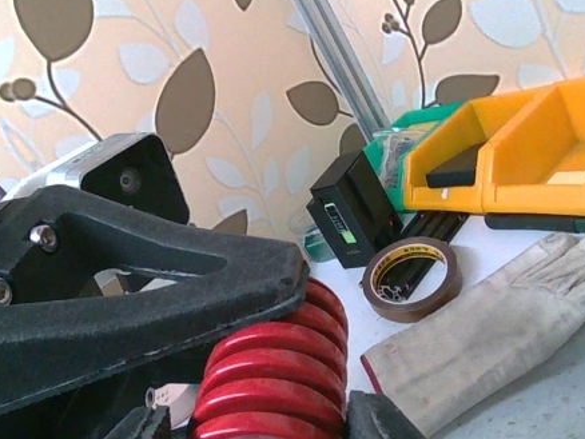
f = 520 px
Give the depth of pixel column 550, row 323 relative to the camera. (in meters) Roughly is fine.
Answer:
0.39m
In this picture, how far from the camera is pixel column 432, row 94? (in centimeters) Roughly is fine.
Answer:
77cm
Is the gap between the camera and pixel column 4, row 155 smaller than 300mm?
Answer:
no
